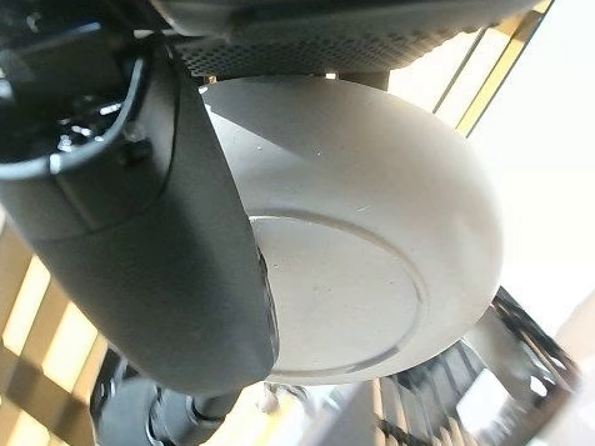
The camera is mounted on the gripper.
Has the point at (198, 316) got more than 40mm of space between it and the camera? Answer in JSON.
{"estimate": true}

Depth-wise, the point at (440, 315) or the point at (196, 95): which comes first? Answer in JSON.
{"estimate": "point at (196, 95)"}

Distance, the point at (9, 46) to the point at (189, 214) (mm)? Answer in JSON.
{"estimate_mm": 32}

